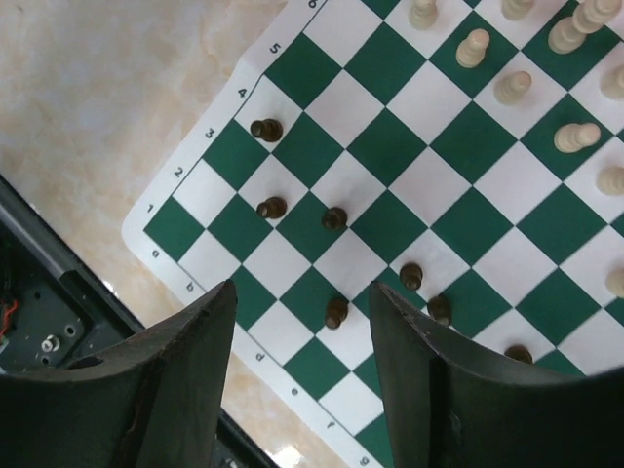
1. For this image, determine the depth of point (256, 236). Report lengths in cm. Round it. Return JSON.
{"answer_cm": 27}
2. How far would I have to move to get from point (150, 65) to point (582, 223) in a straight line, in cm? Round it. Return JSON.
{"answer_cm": 31}
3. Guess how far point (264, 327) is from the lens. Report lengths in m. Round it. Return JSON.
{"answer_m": 0.28}
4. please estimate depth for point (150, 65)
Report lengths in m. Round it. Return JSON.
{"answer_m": 0.27}
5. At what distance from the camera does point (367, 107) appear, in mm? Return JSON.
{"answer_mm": 245}
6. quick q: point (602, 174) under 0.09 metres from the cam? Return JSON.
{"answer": false}
